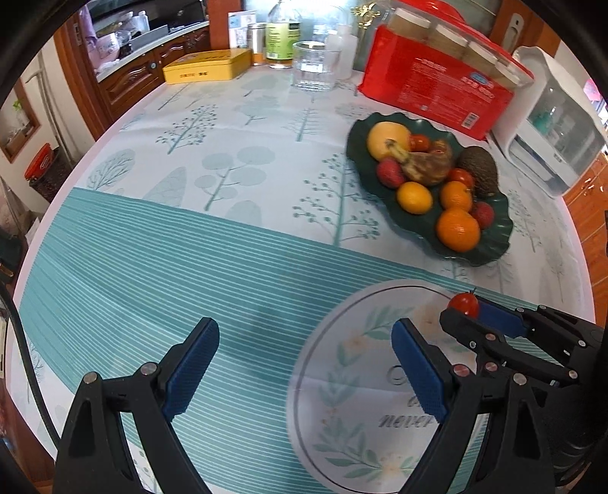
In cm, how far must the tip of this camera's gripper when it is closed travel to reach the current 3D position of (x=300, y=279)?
6.0

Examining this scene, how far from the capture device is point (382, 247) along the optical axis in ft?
0.680

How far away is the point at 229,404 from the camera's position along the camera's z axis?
142 millimetres

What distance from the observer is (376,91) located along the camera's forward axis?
1.055 feet

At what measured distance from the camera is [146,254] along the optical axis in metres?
0.186

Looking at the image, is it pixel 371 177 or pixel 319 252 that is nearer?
pixel 319 252

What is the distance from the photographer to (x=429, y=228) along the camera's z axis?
212 millimetres

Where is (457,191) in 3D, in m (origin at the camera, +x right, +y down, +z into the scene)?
(0.165, -0.070, 0.203)

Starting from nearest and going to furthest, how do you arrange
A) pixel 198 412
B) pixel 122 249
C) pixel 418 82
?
1. pixel 198 412
2. pixel 122 249
3. pixel 418 82

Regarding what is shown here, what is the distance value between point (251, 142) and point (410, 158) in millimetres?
183

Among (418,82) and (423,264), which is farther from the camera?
(418,82)

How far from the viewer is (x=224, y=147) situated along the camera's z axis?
0.251 meters

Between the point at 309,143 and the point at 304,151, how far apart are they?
0.66 inches

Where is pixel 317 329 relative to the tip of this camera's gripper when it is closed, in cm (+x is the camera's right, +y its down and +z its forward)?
(1.1, 2.0, 4.2)

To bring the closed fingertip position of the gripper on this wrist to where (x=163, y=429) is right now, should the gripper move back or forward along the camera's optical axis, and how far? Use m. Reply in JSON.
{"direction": "back", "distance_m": 0.088}

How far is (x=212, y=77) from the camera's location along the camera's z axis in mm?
344

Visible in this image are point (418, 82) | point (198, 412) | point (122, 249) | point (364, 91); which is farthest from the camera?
point (364, 91)

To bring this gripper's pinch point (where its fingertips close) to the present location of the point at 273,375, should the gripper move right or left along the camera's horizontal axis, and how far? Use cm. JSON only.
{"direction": "left", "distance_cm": 2.1}

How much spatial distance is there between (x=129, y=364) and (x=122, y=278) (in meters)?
0.081

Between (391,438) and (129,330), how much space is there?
0.236 metres

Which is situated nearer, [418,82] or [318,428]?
[318,428]

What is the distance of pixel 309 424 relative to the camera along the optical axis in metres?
0.140

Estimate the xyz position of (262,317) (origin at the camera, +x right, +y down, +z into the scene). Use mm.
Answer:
(-30, 46, 173)

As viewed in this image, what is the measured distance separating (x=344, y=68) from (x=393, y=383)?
517 mm

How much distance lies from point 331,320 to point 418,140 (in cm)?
25.2

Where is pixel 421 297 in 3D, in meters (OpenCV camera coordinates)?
(0.107, 0.036, 0.189)

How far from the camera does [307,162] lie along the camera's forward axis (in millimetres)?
247
